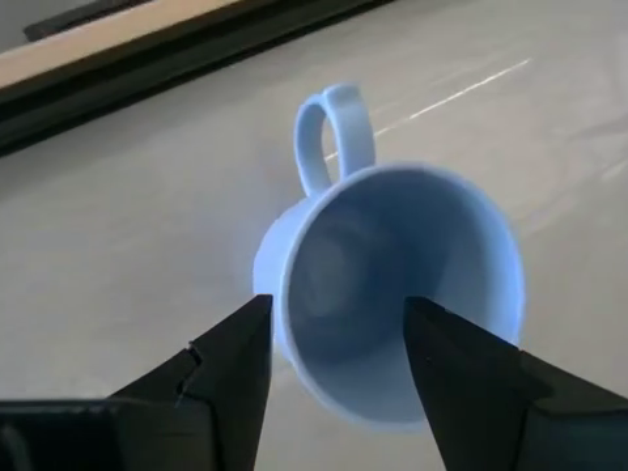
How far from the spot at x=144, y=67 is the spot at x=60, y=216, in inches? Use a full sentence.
The spot at x=60, y=216 and the spot at x=144, y=67 sit about 3.5 inches from each other.

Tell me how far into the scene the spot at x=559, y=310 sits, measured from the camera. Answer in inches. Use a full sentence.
The scene depth at the spot at x=559, y=310 is 11.6 inches.

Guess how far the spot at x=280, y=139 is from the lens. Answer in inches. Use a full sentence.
Seen from the camera, the spot at x=280, y=139 lies at a depth of 9.9 inches.

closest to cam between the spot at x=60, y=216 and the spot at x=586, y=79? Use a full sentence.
Between the spot at x=586, y=79 and the spot at x=60, y=216, the nearer to the camera turns out to be the spot at x=60, y=216.

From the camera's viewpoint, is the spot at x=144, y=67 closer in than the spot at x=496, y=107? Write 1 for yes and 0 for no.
1

